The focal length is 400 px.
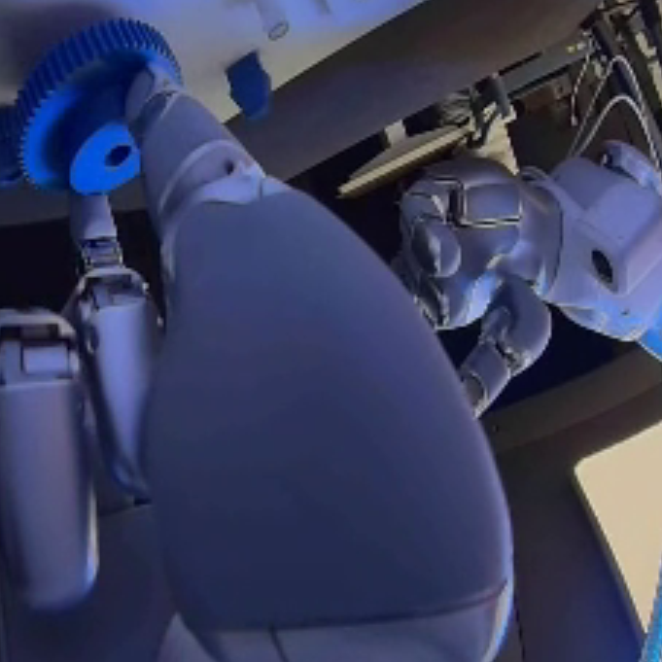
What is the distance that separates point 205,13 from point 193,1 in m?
0.011

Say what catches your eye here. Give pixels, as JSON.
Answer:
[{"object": "gear", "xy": [88, 103]}]

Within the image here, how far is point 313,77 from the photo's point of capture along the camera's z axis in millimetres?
258

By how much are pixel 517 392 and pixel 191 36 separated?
3489 millimetres

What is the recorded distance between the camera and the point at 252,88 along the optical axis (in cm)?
17.5

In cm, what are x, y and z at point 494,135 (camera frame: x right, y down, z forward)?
(60.9, -52.0, 132.2)

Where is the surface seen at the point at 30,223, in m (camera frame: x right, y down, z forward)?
(-0.224, -0.063, 0.231)

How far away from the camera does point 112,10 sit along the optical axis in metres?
0.094

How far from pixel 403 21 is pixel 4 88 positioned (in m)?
0.236

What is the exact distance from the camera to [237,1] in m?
0.128

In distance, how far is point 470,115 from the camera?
141.7 centimetres

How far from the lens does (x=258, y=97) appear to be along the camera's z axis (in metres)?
0.177

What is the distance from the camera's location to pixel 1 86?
0.090m

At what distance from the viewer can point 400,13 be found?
216 millimetres
